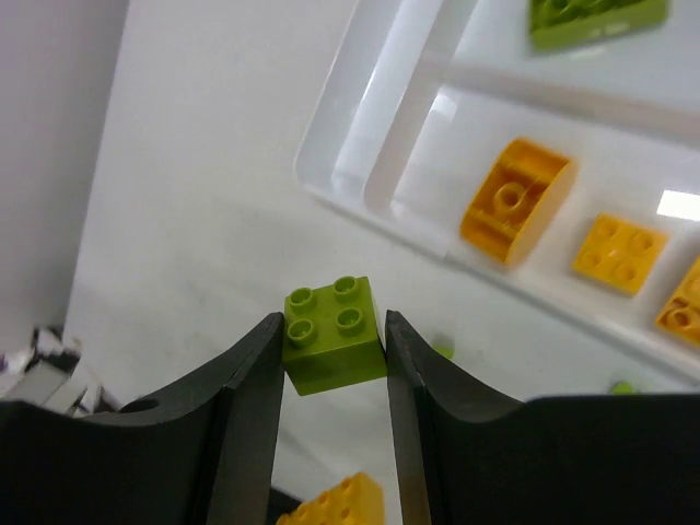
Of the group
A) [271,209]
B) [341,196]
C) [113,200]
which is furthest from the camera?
[113,200]

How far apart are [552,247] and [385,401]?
149 mm

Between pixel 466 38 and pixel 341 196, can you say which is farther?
pixel 341 196

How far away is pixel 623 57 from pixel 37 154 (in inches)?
26.63

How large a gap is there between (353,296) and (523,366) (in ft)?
0.496

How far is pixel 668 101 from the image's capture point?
215mm

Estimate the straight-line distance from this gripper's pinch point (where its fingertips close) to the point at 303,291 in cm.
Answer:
1.6

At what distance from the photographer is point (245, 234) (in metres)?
0.393

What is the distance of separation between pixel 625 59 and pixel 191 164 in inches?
15.05

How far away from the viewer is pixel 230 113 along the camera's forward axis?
1.372ft

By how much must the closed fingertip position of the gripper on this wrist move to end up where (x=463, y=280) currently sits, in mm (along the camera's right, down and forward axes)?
(75, -10, 125)

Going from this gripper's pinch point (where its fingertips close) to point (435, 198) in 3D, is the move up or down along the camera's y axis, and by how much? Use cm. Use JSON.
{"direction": "up", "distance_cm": 6.3}

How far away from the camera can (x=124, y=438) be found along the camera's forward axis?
0.044 meters

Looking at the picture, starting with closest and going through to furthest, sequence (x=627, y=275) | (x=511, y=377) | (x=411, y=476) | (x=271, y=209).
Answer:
(x=411, y=476) < (x=627, y=275) < (x=511, y=377) < (x=271, y=209)

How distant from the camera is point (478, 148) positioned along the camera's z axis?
27.0 centimetres

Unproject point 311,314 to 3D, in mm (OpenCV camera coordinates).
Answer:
(-14, 16, 145)

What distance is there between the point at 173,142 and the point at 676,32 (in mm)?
441

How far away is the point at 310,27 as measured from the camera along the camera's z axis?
0.365m

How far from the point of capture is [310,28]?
36.5 centimetres

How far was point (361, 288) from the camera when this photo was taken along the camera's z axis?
0.491ft

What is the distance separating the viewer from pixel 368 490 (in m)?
0.233

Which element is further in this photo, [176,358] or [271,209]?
[176,358]

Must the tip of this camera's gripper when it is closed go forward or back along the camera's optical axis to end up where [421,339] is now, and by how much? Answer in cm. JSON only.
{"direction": "back", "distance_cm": 3.5}

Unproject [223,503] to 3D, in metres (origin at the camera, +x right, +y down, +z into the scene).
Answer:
(-0.022, 0.040, 0.073)

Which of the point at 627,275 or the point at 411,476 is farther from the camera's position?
the point at 627,275

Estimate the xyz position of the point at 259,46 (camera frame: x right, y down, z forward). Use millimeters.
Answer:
(-86, -205, 401)

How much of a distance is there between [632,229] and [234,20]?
404 mm
